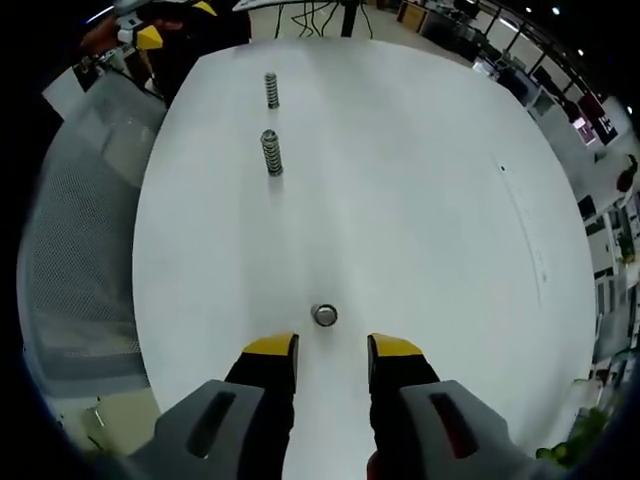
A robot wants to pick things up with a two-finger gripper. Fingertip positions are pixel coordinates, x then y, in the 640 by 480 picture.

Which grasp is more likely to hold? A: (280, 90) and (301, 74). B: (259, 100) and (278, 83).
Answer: B

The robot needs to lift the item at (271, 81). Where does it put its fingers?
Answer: [[258, 93], [285, 89]]

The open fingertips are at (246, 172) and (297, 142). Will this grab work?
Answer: Yes

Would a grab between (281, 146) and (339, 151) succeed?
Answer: No

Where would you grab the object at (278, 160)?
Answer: [[244, 155], [302, 155]]

